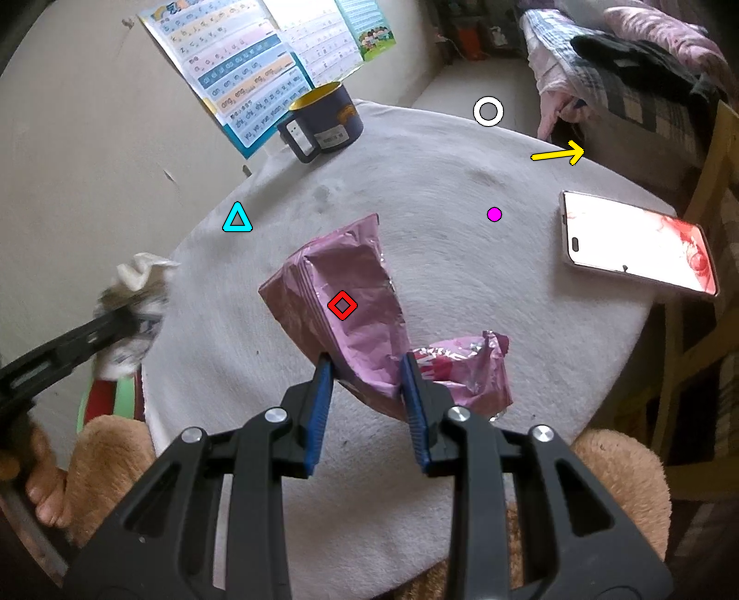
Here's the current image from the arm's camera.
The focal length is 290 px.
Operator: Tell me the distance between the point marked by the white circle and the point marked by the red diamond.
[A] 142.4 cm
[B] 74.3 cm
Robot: A
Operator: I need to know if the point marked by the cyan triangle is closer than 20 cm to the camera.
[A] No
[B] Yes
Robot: A
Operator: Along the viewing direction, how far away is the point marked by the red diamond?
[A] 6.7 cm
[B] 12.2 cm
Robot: B
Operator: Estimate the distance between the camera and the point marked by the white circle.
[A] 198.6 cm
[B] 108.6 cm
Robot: B
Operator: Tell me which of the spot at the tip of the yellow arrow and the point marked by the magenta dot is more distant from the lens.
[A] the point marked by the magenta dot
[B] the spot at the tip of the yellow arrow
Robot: B
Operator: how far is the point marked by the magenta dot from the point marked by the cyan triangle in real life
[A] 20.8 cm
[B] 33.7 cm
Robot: B
